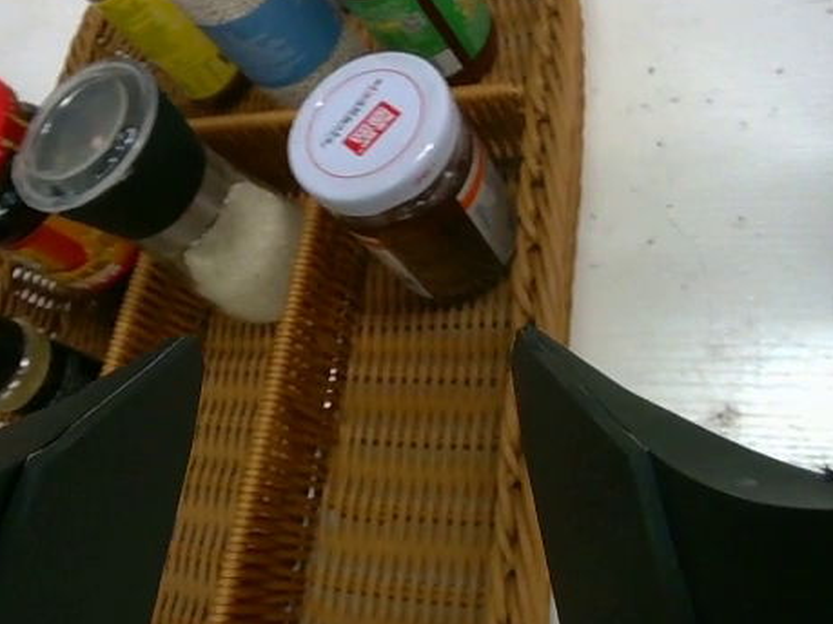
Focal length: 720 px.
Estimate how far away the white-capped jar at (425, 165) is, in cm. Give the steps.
True size ≈ 5.4 cm
Opposite edges: (356, 235), (465, 126)
Size in the image = √((465 - 356)² + (235 - 126)²) = 154 px
Distance = focal length · true size / size in the image = 720 · 5.4 / 154 = 25.2 cm
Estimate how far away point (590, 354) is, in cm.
28.8
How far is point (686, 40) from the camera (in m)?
0.328
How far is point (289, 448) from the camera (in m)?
0.276
